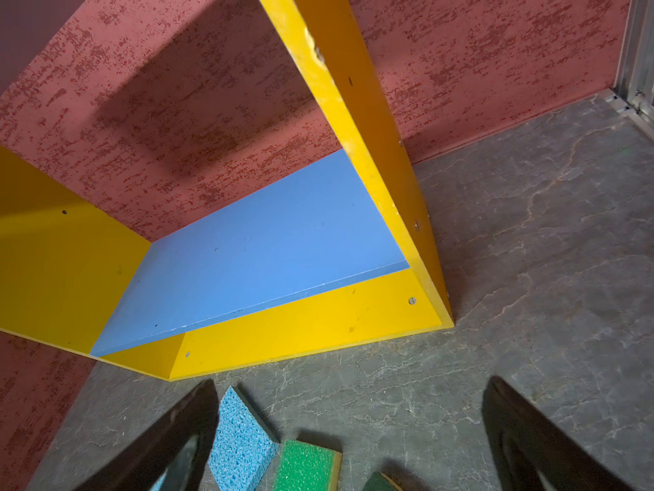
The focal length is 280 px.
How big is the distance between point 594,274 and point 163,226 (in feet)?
2.825

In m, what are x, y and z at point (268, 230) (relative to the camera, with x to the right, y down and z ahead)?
(-0.074, -0.019, 0.361)

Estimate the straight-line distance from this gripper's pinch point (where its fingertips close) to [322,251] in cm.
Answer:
19.4

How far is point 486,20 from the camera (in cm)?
34.9

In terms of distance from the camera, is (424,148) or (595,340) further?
(424,148)

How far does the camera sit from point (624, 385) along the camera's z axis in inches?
8.49

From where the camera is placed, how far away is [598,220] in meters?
0.288

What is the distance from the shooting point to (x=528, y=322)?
10.86 inches

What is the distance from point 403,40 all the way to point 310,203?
25.9 centimetres

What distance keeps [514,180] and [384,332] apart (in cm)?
27.1

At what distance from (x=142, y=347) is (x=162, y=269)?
0.458ft

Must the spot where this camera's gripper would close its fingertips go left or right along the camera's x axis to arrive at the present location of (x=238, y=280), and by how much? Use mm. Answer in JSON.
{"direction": "left", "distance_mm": 109}

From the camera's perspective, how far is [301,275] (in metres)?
0.282

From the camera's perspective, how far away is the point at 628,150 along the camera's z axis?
0.308 m

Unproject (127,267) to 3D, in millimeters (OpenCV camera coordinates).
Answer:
(-350, 36, 514)

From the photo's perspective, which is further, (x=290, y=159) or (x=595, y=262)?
(x=290, y=159)

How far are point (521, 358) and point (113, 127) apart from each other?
72.1cm

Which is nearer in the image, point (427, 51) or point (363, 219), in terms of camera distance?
point (363, 219)

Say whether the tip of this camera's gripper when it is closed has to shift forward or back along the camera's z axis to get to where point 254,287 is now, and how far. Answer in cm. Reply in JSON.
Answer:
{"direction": "forward", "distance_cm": 21.8}

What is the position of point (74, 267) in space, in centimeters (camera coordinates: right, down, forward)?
(-38.5, 3.0, 45.1)

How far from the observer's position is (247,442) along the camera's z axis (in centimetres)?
36.5

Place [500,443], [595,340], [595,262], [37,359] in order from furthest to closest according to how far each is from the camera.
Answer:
[37,359] > [595,262] > [595,340] > [500,443]

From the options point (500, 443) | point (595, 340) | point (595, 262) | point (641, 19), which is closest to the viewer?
point (500, 443)

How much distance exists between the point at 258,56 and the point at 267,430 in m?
0.492

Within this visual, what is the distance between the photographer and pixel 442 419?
0.275 m

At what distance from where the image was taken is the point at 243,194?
0.640m

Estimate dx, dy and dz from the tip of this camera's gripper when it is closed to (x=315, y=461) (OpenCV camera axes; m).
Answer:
(-0.016, 0.167, 0.206)
